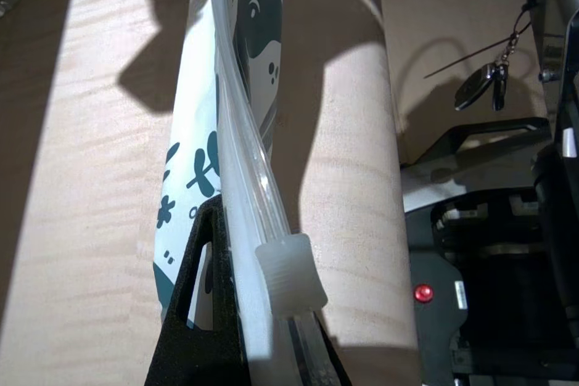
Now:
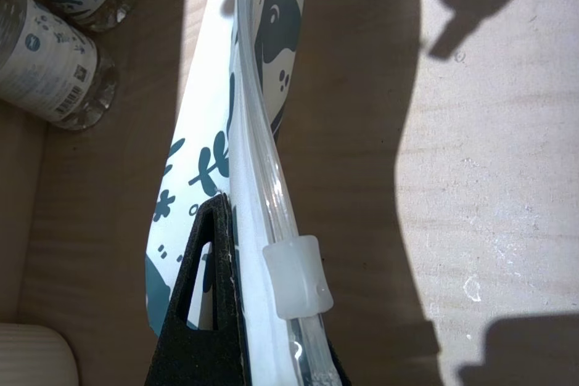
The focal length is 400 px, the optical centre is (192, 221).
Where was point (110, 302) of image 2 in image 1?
out of view
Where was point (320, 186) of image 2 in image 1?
hidden
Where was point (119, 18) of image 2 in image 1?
out of view
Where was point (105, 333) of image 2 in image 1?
out of view
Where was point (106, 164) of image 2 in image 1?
out of view
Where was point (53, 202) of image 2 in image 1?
out of view
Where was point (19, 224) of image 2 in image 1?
out of view
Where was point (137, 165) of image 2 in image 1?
out of view
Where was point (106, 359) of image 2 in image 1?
out of view
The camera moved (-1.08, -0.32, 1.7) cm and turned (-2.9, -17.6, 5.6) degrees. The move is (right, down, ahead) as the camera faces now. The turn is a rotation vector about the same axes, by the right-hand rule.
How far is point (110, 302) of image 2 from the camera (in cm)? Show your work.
Same point in image 1: out of view, so can't triangulate
Depth: about 25.6 cm
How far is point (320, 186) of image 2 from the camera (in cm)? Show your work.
Same point in image 1: hidden, so can't triangulate
Depth: about 18.9 cm
